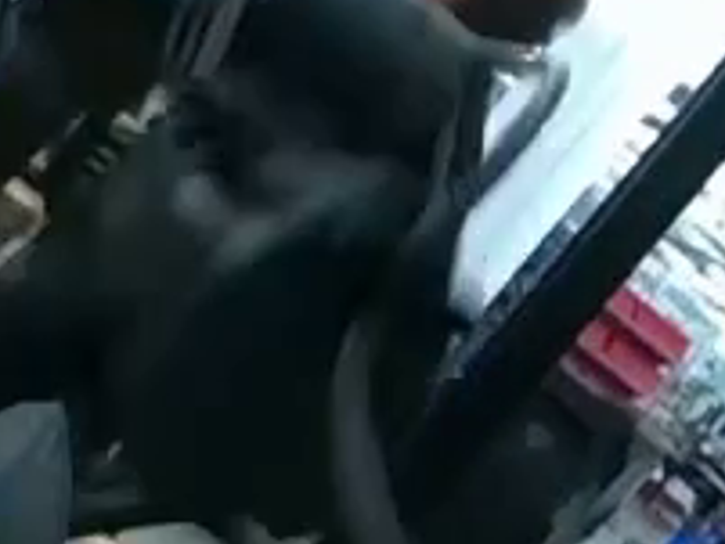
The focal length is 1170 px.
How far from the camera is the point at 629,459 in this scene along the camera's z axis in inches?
92.88

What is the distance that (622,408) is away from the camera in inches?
90.70

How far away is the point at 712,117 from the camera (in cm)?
73.4

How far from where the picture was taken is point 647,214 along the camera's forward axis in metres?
0.743

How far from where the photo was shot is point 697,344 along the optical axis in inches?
207.02

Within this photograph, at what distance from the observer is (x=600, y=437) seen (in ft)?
7.494

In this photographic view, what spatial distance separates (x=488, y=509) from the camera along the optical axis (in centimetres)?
228.6

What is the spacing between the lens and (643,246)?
743 mm

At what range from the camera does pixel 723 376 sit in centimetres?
521.7
